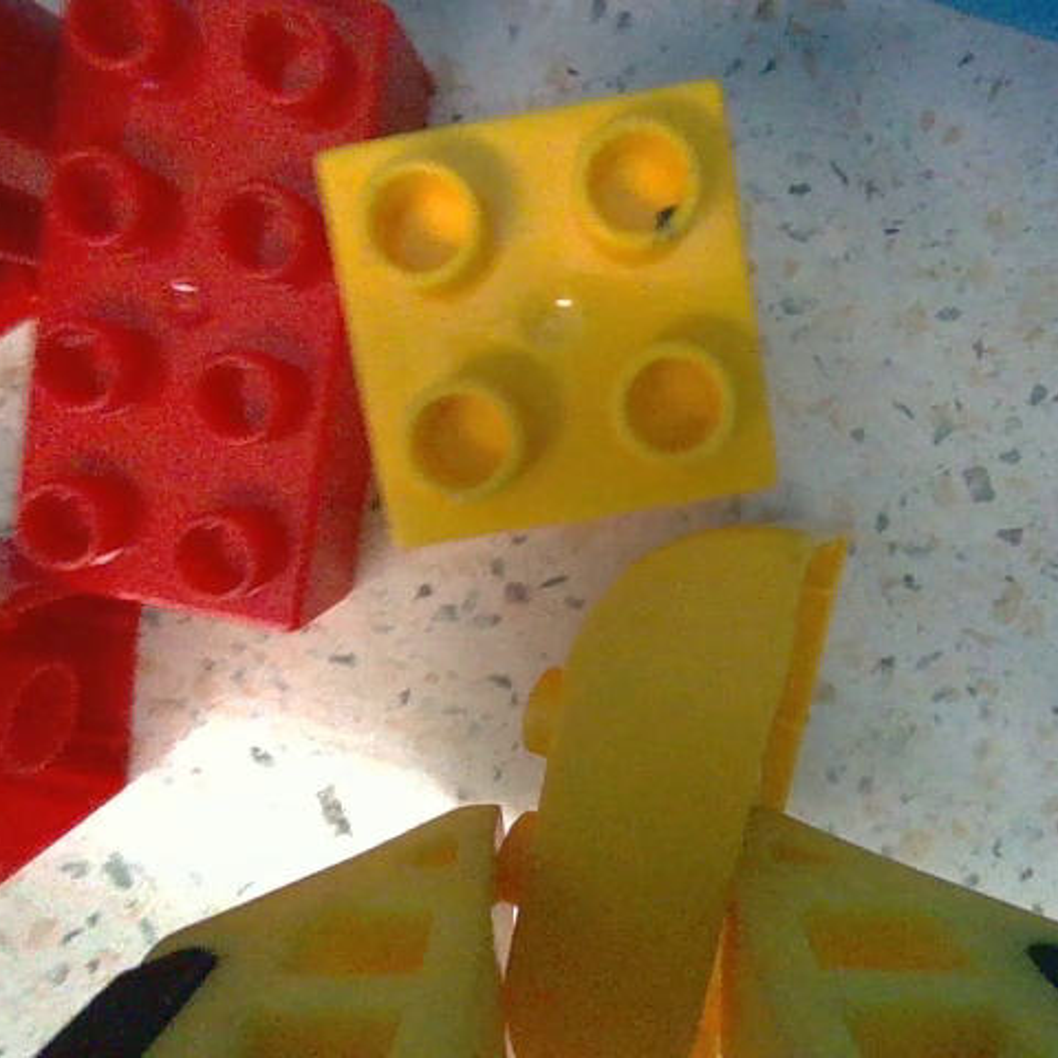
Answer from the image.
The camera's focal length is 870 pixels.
Input: Is pulling the red lego @ (14, 671) to the left in the photo a way to move it away from the yellow square brick @ (543, 265)?
Output: Yes.
Input: Sweeping your gaze up the frame from its lower edge, which would you notice first, the yellow square brick @ (543, 265) or the red lego @ (14, 671)?
Output: The red lego.
